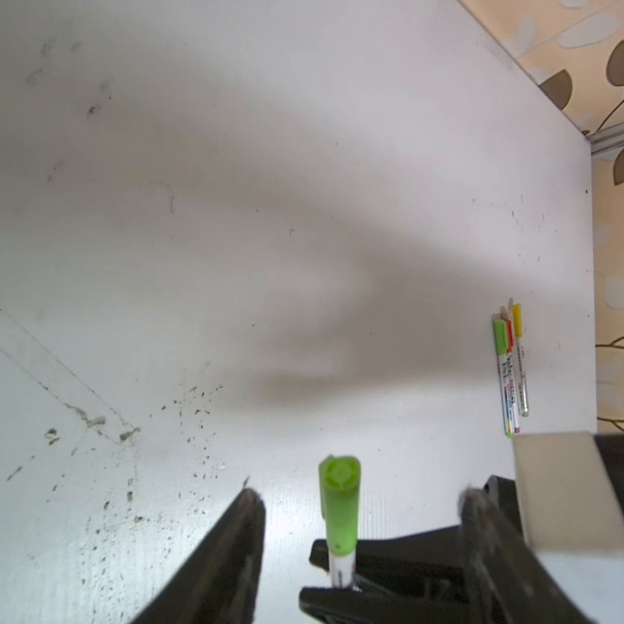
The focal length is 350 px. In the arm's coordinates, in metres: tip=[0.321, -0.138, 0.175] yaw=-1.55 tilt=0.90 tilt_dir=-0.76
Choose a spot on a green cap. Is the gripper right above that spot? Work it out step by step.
Green cap: pixel (341, 503)
Spot straight below the gripper: (193, 424)
Offset right in the picture: about -0.002 m
Offset up in the picture: about -0.001 m
Picture right, in the arm's axes = (cos(yaw), sin(yaw)) = (cos(-1.55), sin(-1.55)) = (0.021, -1.000)
Picture up, in the arm's axes = (-sin(yaw), cos(yaw)) = (1.000, 0.021)
Move = offset right * picture right + offset up * picture up = -0.002 * (0.021, -1.000) + (-0.001) * (1.000, 0.021) = (-0.001, 0.002) m
New position = tip + move = (0.321, -0.138) + (-0.001, 0.002) = (0.320, -0.136) m
Distance to move = sqrt((-0.001)^2 + 0.002^2) = 0.002 m
Lined up (within 0.02 m)? 0.002 < 0.02, so yes
